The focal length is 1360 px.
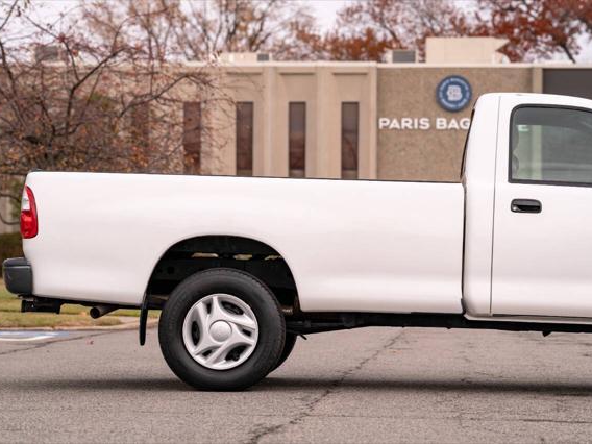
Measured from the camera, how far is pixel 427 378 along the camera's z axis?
11.2m

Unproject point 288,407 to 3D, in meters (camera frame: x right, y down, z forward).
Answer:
(-0.05, 1.18, 8.67)

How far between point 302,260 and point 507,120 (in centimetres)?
180

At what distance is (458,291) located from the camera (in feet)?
31.2

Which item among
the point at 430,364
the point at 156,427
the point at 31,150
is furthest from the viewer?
the point at 31,150

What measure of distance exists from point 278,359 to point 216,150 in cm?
4145

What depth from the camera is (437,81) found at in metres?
50.4

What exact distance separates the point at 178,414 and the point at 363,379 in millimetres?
3019

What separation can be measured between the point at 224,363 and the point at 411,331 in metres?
10.3

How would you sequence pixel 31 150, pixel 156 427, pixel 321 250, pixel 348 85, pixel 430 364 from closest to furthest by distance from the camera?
pixel 156 427 → pixel 321 250 → pixel 430 364 → pixel 31 150 → pixel 348 85

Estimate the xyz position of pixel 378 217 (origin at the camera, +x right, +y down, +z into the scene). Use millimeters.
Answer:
(580, -33, 9497)

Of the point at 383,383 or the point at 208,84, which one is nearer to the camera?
the point at 383,383

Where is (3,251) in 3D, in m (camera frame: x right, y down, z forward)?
(-9.92, 1.01, 45.96)

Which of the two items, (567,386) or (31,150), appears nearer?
(567,386)

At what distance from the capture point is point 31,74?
26.2m

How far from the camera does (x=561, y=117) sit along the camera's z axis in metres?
9.95

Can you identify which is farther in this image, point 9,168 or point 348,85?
point 348,85

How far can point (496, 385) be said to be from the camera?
10692 millimetres

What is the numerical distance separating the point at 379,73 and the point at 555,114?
41.0 m

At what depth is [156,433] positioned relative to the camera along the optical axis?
741 centimetres

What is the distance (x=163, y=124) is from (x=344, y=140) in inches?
846

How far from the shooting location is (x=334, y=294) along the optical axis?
31.3ft

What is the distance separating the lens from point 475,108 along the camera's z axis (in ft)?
32.4
